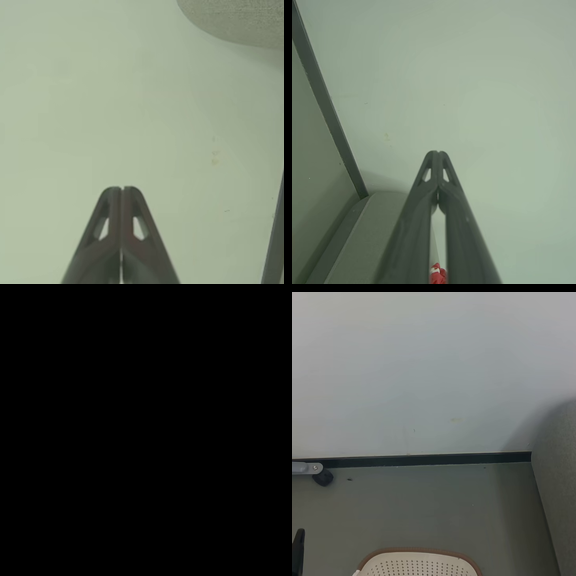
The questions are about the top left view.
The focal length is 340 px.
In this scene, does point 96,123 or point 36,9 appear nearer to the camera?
point 36,9

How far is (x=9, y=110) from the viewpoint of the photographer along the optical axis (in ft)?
1.893

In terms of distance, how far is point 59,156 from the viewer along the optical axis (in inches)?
24.55

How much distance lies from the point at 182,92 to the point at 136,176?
182 mm

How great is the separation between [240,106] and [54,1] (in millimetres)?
375

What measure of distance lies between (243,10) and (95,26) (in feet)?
1.020

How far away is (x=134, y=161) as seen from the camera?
65.8 centimetres

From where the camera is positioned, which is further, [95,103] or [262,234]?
[262,234]

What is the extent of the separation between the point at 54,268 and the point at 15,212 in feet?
0.535

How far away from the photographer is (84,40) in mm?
564

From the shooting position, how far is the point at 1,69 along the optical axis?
21.77 inches

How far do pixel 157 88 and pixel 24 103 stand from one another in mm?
232

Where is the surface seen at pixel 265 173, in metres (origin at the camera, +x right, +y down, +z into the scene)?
(0.268, 0.070, 0.729)

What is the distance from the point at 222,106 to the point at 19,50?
14.58 inches

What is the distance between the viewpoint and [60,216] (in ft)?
2.194

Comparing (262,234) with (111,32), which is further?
(262,234)

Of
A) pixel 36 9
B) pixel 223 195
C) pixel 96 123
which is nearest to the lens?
pixel 36 9

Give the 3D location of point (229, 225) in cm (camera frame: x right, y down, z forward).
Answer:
(20.2, 19.3, 76.1)

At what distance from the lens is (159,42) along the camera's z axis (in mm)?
590

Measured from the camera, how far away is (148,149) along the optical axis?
654 mm

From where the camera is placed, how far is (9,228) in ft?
2.143

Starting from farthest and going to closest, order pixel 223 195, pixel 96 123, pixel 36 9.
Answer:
1. pixel 223 195
2. pixel 96 123
3. pixel 36 9

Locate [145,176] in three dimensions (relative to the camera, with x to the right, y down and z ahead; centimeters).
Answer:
(0.7, 7.0, 67.3)
